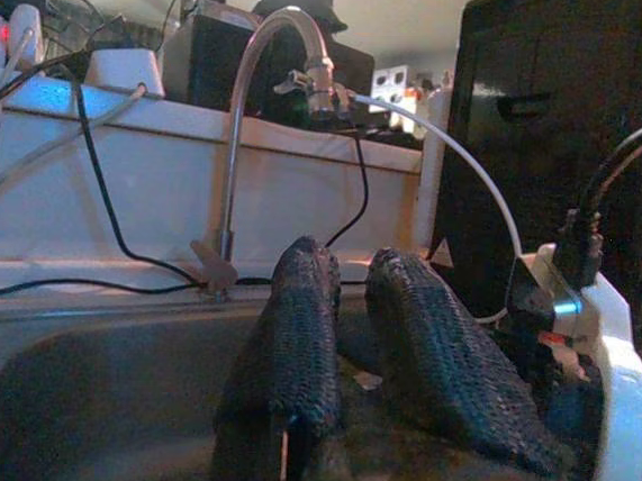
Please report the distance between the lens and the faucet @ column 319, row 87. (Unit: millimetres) 402 mm or so.
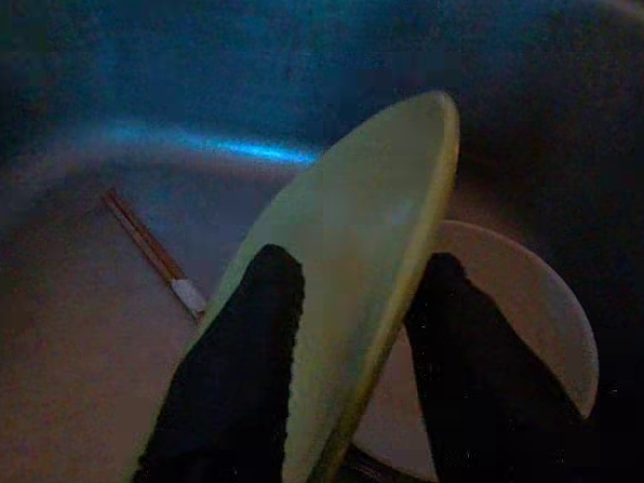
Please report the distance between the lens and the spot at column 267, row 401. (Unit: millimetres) 61 mm or so.
